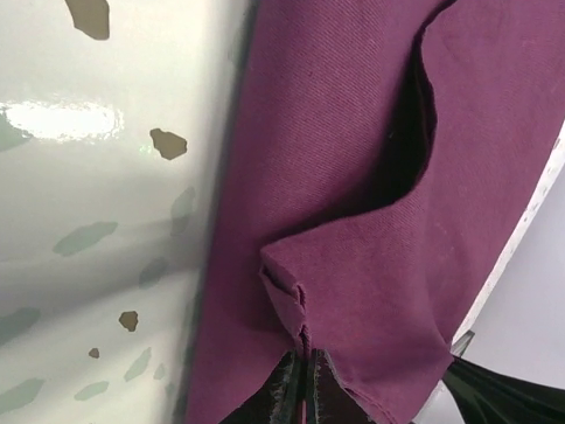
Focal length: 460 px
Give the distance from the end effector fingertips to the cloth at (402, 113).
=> approx. 0.094m
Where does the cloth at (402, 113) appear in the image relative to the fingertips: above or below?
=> above
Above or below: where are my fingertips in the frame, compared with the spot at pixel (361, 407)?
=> above
